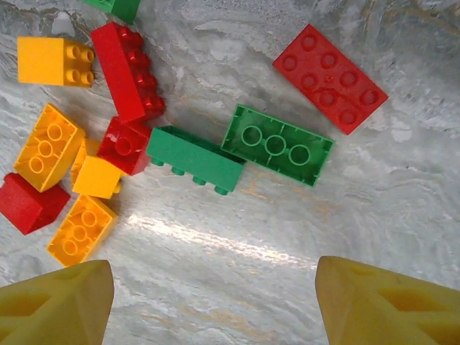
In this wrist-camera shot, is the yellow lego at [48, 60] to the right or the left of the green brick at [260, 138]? Left.
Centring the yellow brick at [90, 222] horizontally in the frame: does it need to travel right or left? Right.
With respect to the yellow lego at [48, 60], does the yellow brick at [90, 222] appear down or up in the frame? Down.
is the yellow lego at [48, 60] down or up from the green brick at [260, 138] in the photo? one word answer Up.
